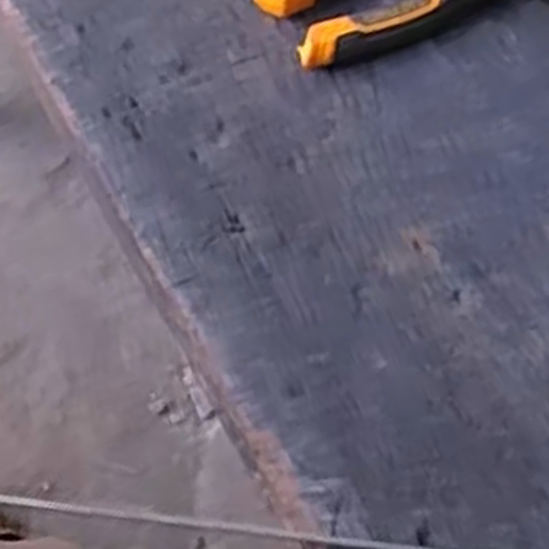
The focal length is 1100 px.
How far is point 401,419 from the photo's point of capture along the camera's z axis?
0.437 m

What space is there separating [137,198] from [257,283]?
0.067 metres

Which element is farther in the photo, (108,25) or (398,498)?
(108,25)

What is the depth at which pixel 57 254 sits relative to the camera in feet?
3.050

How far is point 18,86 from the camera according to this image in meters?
1.018

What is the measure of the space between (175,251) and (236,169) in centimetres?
5.1

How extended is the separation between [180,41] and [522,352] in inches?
8.52

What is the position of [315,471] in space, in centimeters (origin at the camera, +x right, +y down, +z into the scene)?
(1.5, 7.4, 42.5)

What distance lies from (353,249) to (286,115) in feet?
0.252

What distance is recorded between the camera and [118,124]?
50.0cm

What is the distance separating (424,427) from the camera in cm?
43.6

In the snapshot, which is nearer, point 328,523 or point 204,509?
point 328,523

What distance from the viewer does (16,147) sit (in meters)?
0.984

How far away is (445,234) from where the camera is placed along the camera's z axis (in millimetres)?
481

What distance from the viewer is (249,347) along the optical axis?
0.446 meters

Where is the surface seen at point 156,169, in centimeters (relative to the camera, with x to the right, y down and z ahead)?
(-5.3, -4.7, 48.9)

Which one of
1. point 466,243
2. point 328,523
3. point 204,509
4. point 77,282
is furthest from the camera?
point 77,282

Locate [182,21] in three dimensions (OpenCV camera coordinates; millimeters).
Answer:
(-45, -124, 531)

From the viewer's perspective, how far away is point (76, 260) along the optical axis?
3.040 feet

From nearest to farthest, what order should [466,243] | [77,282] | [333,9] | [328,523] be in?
[328,523] < [466,243] < [333,9] < [77,282]

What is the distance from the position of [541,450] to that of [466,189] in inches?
4.75

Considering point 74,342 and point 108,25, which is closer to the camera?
point 108,25

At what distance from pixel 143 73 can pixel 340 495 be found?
0.219m
